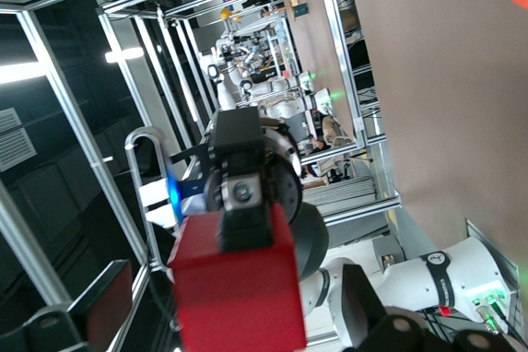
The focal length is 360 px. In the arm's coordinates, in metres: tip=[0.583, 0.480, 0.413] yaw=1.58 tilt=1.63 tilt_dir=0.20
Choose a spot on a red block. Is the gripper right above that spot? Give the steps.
Red block: at (239, 305)
Going straight down, the gripper lands: right of the picture
Gap right in the picture ≈ 0.032 m (as if seen from straight overhead; perspective puts the point's pixel left of the landing spot)
Gap up in the picture ≈ -0.014 m
Picture right, in the arm's axes = (cos(yaw), sin(yaw)) = (cos(1.58), sin(1.58)) = (-0.009, 1.000)
Picture up, in the arm's axes = (-sin(yaw), cos(yaw)) = (-1.000, -0.009)
Move = gap right × picture right + gap up × picture up = 0.032 × (-0.009, 1.000) + (-0.014) × (-1.000, -0.009) = (0.014, 0.032) m
Goal = tip + move = (0.583, 0.480) + (0.014, 0.032) = (0.597, 0.512) m
Distance to move = √(0.014² + 0.032²) = 0.035 m
Lined up (within 0.02 m)? 0.035 ≥ 0.02, so no
